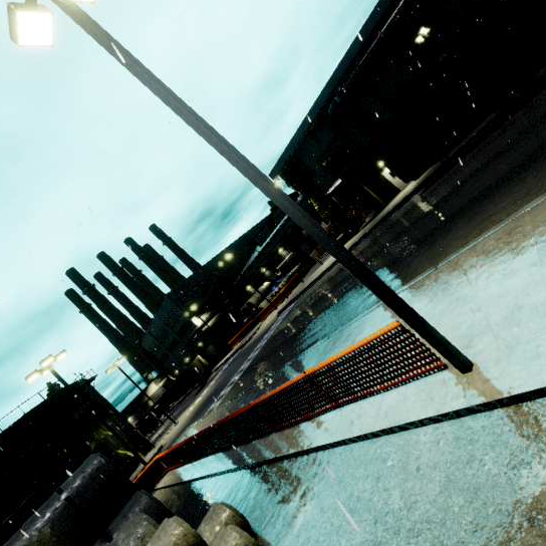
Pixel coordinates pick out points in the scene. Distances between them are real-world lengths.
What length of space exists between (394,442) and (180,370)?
71579 millimetres

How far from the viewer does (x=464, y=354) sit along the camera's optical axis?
17.8 feet

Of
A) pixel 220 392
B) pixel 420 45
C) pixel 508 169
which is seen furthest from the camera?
pixel 220 392

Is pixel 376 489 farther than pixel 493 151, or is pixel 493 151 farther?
pixel 493 151

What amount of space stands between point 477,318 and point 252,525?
20.8 feet

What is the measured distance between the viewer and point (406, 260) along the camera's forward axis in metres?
12.8

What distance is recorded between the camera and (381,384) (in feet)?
22.4

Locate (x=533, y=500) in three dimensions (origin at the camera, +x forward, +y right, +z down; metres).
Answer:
(3.28, 2.52, 2.19)

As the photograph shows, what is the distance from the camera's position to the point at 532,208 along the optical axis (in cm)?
716

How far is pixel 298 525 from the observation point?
5.94 meters

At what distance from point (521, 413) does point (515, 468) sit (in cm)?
70

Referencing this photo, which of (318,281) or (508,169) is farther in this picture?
(318,281)

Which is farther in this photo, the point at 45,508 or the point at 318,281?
the point at 318,281

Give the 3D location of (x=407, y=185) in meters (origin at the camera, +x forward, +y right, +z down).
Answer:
(27.69, 11.64, -7.69)

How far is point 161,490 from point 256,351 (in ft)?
43.6

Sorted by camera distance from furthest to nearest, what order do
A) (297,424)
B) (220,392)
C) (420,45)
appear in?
1. (220,392)
2. (420,45)
3. (297,424)

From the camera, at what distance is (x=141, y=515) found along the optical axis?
7.57 metres

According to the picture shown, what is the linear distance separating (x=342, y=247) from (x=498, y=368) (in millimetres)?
2722

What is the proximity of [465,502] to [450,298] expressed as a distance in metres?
4.29

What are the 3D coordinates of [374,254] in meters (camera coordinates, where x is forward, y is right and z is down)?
(18.78, 5.89, -1.15)

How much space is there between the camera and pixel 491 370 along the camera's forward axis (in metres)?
4.69

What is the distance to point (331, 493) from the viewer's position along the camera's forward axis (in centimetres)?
585

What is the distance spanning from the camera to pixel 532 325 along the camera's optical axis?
184 inches
